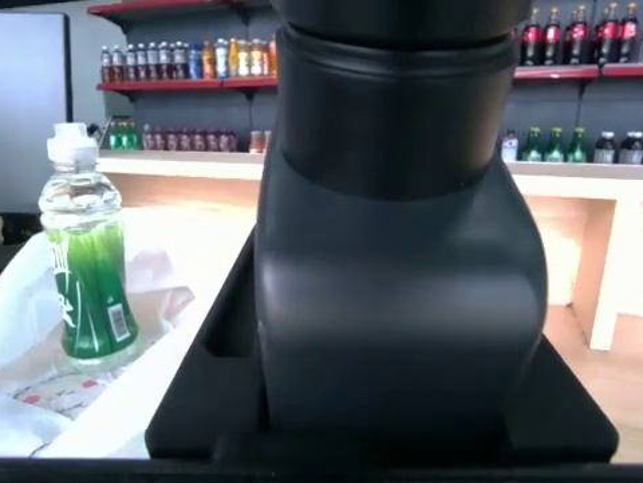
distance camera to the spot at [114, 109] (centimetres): 267.9
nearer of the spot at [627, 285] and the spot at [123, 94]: spot at [627, 285]
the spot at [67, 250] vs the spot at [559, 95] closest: spot at [67, 250]
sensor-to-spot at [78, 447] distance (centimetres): 27.8
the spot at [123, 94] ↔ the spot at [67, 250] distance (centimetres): 254.1
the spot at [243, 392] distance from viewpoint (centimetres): 7.4
